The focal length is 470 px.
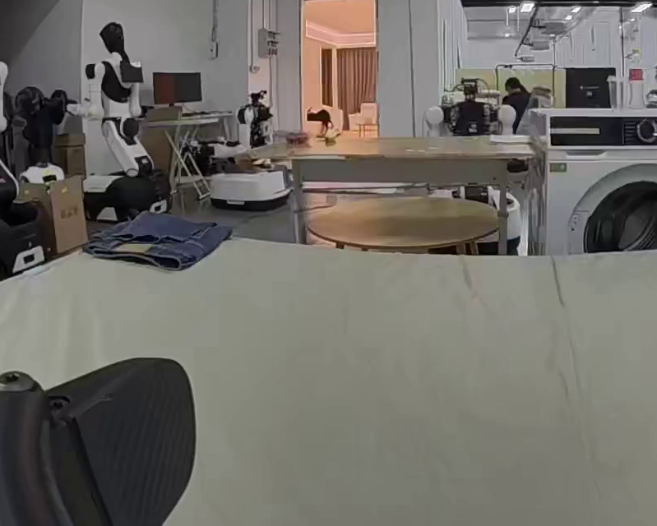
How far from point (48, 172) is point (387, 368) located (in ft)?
9.803

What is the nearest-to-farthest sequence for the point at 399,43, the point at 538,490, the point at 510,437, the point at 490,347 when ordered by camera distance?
the point at 538,490, the point at 510,437, the point at 490,347, the point at 399,43

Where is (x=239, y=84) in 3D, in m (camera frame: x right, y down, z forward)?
(-1.230, -2.264, 5.808)

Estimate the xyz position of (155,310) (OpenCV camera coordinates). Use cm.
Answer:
(-27.4, 8.4, 73.0)

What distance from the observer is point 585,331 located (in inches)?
22.59

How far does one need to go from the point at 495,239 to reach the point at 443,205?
1.327 feet

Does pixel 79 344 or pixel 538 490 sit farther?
pixel 79 344

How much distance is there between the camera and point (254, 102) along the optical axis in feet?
12.070

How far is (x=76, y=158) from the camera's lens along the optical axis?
14.299ft

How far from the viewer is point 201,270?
898mm

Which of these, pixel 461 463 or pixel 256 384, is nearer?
pixel 461 463

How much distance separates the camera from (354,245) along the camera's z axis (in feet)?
5.111

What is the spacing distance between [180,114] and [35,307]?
4599 mm

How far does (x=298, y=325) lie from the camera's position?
0.687 metres

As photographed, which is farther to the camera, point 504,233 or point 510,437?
point 504,233

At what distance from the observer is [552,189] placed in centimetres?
120.0

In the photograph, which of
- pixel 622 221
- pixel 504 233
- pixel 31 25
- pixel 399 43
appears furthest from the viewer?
pixel 399 43

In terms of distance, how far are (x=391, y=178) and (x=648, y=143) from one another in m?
0.803

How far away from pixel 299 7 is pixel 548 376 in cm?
663.0

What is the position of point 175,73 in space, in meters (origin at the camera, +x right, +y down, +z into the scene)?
(-1.847, -2.060, 4.990)

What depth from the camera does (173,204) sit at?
4.255m

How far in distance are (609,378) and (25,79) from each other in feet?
19.474

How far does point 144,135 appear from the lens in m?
4.505
